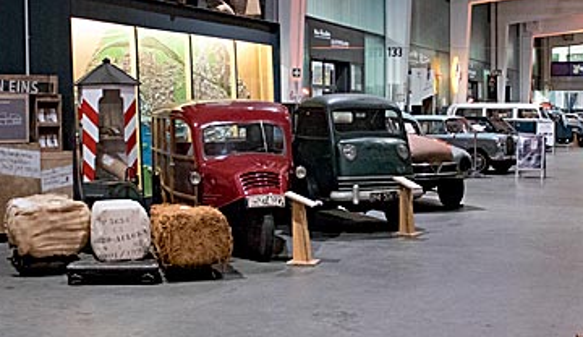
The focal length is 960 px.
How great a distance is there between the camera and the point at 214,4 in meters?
15.5

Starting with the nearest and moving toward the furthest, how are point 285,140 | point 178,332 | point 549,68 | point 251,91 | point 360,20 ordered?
point 178,332 → point 285,140 → point 251,91 → point 360,20 → point 549,68

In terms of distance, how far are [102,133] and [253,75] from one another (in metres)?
6.12

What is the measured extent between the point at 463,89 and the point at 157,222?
76.9ft

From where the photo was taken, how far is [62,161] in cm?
1047

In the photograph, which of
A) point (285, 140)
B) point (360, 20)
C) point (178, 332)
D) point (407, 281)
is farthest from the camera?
point (360, 20)

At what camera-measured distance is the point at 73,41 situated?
11584mm

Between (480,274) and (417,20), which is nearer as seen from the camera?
(480,274)

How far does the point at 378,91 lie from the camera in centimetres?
2431

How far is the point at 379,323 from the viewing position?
6169mm

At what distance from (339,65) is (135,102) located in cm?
1129

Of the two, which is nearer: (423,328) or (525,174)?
(423,328)

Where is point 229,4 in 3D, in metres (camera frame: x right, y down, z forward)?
(-1.02, -2.71, 15.93)

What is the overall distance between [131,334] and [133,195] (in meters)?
4.29

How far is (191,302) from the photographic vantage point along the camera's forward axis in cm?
693

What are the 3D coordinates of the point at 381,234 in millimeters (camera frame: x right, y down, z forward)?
(992, 724, 10530)

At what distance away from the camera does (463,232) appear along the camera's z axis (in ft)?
34.3

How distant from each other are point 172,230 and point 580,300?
3.15m

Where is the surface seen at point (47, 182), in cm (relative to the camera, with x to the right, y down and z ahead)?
(-253, 14, 1029)

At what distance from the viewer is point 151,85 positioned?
45.6 ft

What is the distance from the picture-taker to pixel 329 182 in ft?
34.7

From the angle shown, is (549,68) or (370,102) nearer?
(370,102)

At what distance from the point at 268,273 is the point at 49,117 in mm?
3947
